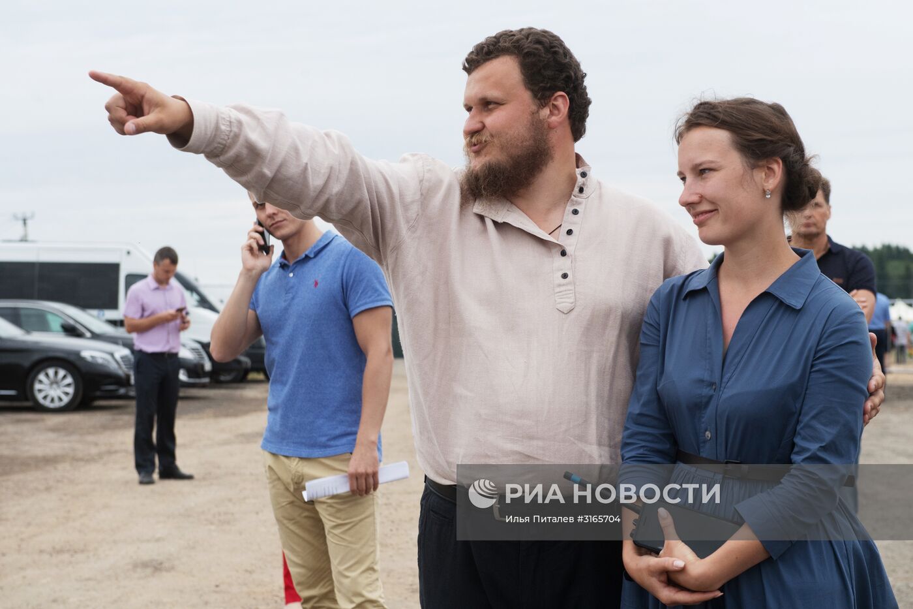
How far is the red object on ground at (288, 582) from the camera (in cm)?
475.8
